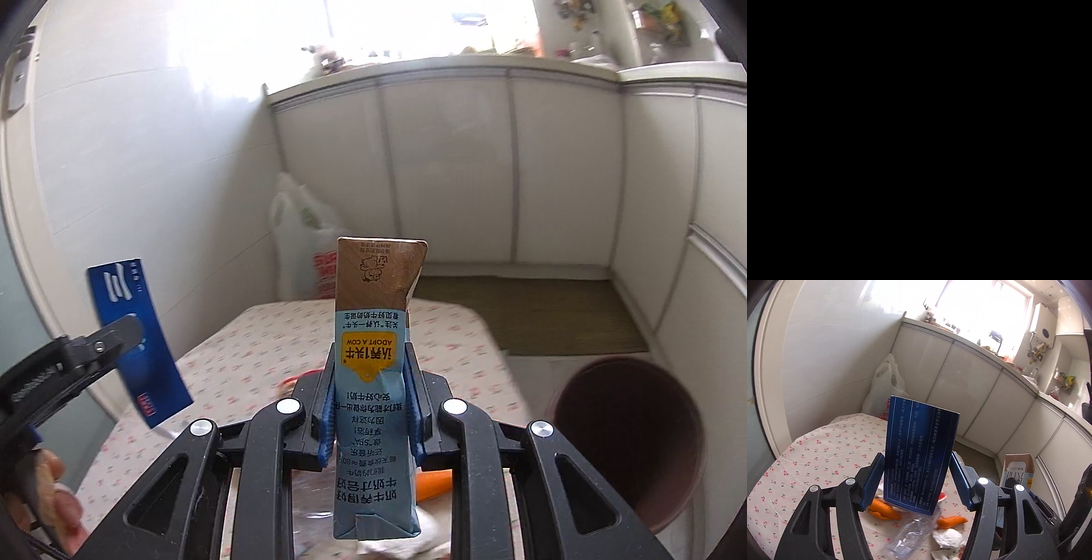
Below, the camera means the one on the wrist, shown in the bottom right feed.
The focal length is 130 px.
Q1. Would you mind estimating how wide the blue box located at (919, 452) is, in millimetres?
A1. I'd put it at 55 millimetres.

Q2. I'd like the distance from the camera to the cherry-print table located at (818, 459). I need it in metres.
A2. I'd estimate 0.281 metres.

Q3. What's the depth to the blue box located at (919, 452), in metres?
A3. About 0.104 metres from the camera.

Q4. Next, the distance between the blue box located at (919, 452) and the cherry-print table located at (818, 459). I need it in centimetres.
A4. ~33.4 centimetres

